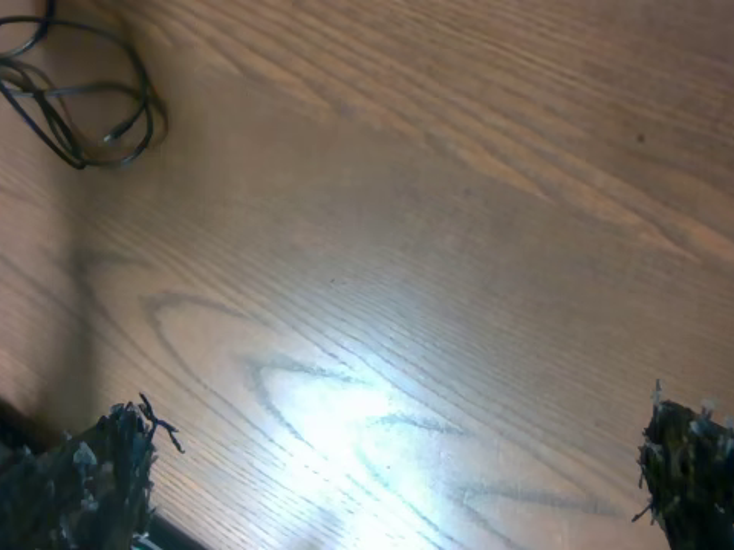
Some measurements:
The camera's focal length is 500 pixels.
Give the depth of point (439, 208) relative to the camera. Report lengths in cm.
Around 37.1 cm.
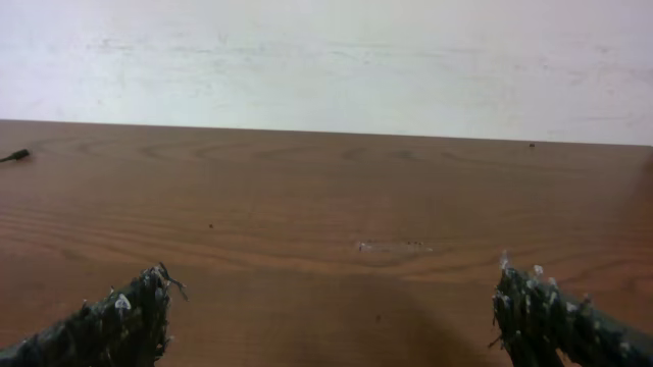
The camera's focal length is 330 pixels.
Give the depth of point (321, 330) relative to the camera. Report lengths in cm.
Around 26.9 cm.
